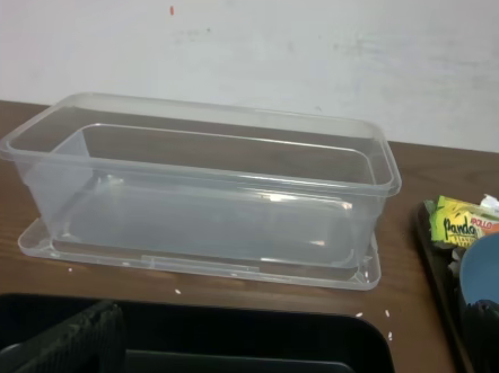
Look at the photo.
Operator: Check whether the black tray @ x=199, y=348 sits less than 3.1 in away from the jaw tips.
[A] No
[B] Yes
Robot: A
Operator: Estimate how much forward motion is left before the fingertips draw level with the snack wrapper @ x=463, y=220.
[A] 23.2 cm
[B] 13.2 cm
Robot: A
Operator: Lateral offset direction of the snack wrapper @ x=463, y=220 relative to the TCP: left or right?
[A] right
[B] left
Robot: A
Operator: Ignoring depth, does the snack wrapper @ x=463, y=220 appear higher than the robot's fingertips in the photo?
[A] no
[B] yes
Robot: B
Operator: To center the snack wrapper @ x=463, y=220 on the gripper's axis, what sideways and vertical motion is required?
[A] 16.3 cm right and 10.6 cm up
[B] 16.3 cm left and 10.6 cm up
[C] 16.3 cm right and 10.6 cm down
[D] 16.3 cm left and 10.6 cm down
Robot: C
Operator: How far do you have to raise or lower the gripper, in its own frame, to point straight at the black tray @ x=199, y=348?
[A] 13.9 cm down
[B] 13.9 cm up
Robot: A
